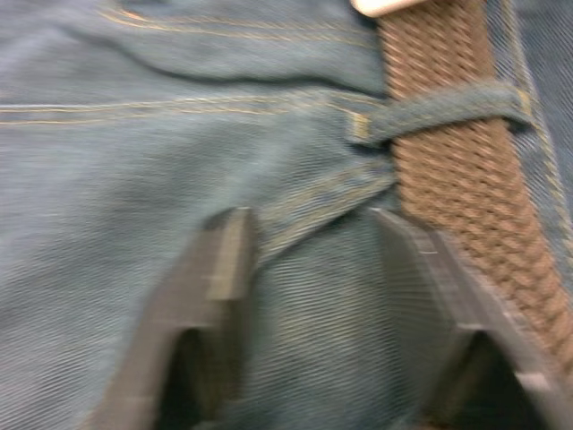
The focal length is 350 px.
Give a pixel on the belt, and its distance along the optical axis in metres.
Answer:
[457,189], 0.093 metres

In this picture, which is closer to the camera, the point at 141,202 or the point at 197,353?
the point at 197,353

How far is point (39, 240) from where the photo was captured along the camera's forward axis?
95 millimetres

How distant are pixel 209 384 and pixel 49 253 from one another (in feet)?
0.201

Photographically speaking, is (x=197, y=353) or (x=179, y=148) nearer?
(x=197, y=353)

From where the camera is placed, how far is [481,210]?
8.8cm

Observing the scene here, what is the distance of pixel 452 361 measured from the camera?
0.197ft

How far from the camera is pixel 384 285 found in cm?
9.4

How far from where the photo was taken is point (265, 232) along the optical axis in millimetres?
97

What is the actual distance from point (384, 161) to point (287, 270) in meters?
0.043

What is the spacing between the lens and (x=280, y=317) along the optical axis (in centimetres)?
9.1

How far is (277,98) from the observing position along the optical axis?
11.6 cm

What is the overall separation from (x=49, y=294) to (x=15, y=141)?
0.187 ft

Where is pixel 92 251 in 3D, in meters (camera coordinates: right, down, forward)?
(-0.053, 0.010, 0.095)

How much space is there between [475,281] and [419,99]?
0.192ft

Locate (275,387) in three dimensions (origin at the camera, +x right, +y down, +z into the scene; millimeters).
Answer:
(-3, 42, 85)

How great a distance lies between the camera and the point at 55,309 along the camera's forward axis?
0.092 metres

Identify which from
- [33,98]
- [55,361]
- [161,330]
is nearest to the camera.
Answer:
[161,330]
